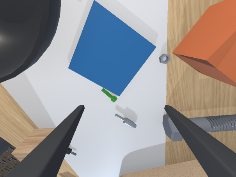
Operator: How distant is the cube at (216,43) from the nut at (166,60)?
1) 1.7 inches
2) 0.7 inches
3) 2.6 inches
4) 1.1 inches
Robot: 1
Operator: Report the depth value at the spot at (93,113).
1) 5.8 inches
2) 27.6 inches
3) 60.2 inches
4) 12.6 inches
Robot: 1
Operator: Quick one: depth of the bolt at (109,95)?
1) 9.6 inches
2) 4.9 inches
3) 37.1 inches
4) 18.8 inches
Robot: 2
